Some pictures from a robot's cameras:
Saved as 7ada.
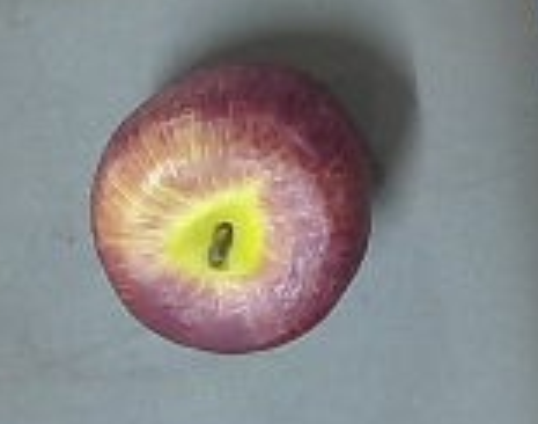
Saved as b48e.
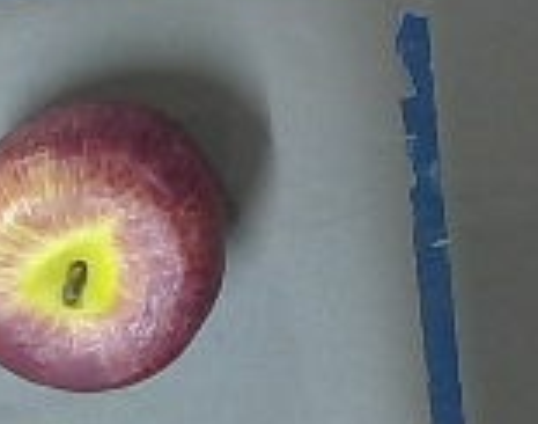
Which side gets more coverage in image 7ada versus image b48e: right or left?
left

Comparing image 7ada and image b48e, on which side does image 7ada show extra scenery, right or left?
left

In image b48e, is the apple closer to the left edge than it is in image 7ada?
yes

